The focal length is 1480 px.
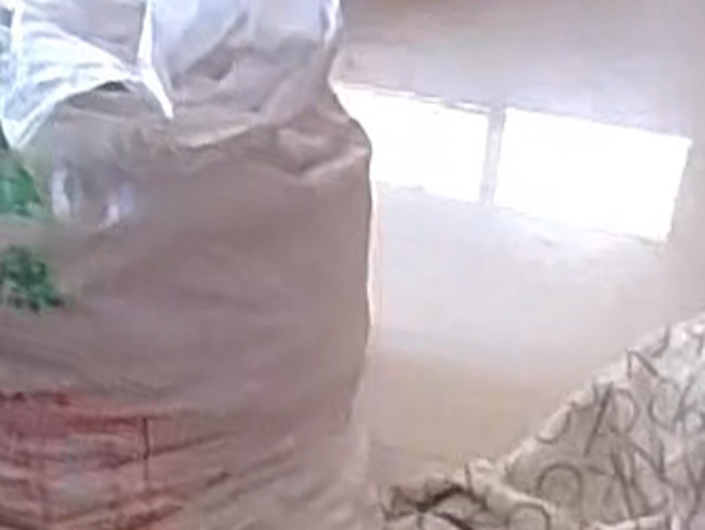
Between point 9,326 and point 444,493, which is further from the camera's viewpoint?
point 444,493

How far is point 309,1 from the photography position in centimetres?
88.4

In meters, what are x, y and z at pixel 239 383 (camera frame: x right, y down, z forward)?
(-0.071, 0.074, 0.924)

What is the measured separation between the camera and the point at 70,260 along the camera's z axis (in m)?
0.816

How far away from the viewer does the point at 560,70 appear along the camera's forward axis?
2.254 m

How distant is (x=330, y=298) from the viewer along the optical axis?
0.950 m

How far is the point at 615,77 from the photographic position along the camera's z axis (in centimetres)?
237.4

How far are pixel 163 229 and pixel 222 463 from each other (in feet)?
0.604

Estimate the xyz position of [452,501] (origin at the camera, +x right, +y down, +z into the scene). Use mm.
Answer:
(66, 156, 988)

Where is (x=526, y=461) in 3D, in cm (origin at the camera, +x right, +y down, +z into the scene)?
(11.6, 13.1, 100.2)

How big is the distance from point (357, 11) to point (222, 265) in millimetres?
1420

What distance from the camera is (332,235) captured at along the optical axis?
3.051 feet

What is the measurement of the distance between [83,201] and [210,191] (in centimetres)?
7.2

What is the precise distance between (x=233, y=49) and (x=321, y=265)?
0.501 ft

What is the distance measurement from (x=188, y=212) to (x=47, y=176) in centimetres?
8.6

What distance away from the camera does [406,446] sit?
1.172 m

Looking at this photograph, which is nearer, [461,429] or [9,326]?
[9,326]

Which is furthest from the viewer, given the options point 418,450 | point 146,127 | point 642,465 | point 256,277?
point 418,450

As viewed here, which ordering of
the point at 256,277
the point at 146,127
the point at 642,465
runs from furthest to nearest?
the point at 642,465 > the point at 256,277 > the point at 146,127

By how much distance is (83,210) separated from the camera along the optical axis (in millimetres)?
803

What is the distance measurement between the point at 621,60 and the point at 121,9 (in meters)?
1.582

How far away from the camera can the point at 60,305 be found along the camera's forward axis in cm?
82.5

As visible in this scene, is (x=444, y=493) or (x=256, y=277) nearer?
(x=256, y=277)
